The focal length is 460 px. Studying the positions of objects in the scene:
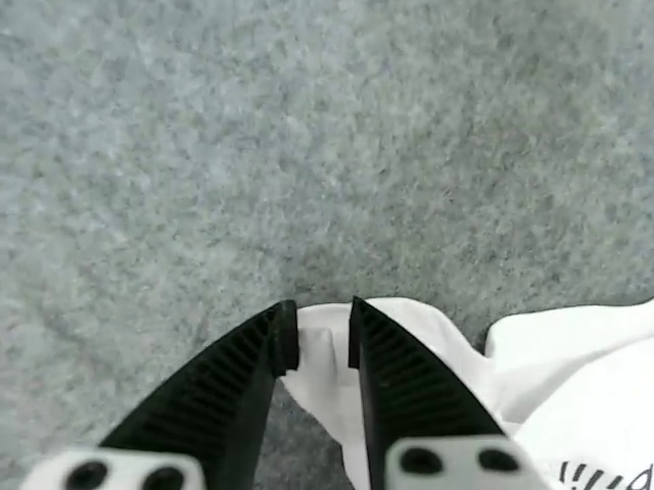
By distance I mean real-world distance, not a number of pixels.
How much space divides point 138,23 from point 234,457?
0.373 ft

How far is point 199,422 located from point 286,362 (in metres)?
0.038

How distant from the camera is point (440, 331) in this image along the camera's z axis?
0.145m

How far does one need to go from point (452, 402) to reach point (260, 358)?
4.3 centimetres

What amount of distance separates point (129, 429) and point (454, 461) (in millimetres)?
57

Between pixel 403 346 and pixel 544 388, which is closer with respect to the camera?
pixel 403 346

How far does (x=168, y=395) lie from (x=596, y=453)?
0.143 meters

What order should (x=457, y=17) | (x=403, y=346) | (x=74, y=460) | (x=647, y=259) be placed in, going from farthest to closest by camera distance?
(x=647, y=259), (x=457, y=17), (x=403, y=346), (x=74, y=460)

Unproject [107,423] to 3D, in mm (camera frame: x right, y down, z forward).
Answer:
(-66, 59, 149)

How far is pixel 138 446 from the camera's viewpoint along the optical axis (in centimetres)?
8.0

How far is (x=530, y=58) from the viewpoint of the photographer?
149 millimetres

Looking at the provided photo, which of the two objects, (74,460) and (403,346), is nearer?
(74,460)

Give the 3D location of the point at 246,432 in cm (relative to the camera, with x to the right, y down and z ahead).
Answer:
(-1.4, 3.9, 9.5)

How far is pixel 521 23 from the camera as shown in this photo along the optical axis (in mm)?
146

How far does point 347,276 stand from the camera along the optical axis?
0.154 meters

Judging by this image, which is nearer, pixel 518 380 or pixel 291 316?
pixel 291 316

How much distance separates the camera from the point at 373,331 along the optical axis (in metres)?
0.116

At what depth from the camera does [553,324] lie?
16.1 centimetres

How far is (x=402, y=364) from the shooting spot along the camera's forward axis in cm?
10.2

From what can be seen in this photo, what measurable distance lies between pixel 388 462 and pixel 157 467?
0.036 m

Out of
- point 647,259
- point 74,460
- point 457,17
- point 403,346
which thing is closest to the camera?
point 74,460

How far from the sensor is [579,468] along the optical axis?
0.505 feet

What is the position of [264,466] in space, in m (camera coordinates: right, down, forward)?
(-0.017, 0.076, 0.156)
